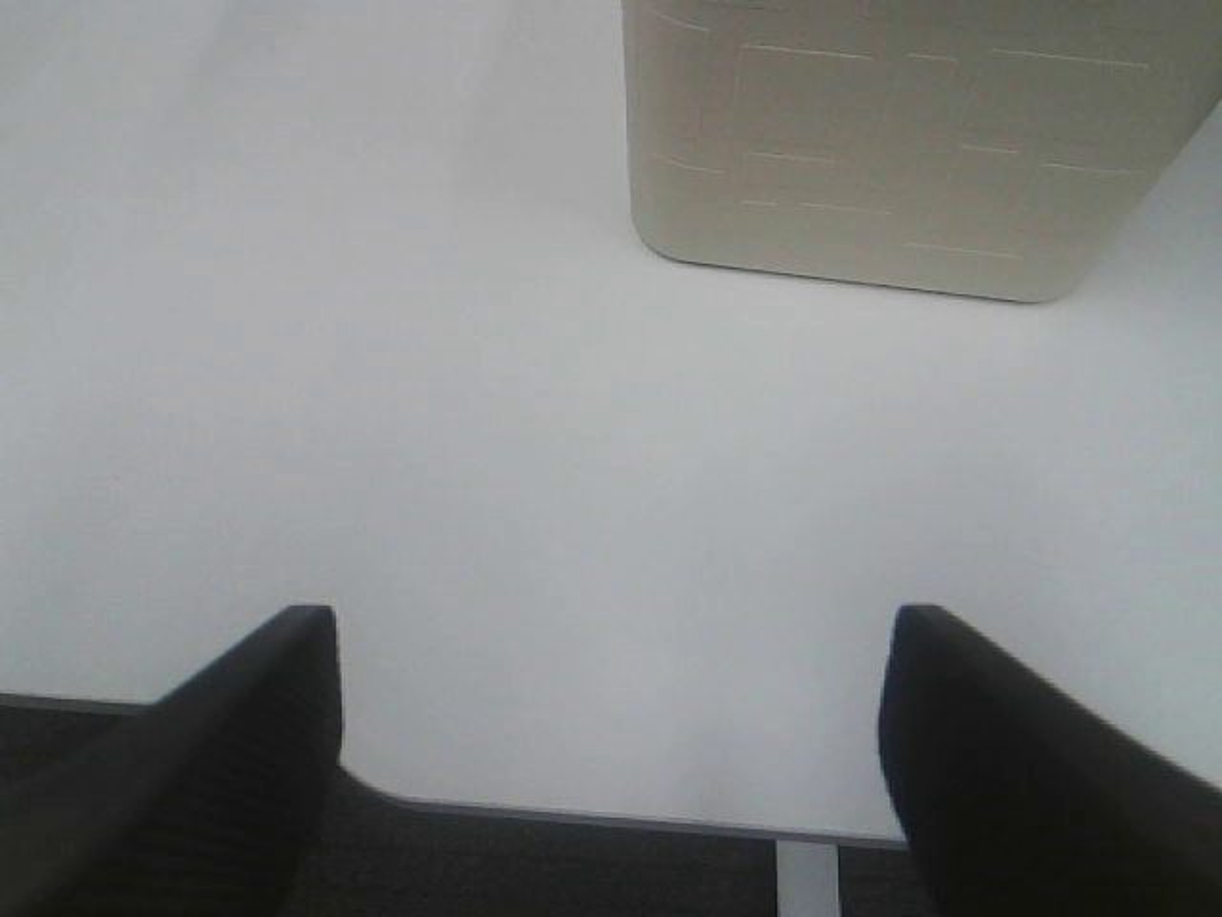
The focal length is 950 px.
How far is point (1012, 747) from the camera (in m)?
0.089
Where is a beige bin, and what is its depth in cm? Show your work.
Location: (898, 134)
Edges: (629, 151), (1179, 151)
Size in the image = 1179 − 629 = 550 px
Physical size ≈ 20.6 cm
Distance = focal length × physical size ÷ size in the image = 950 × 20.6 ÷ 550 = 35.6 cm
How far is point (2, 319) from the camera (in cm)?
43.7
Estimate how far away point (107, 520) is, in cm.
37.8
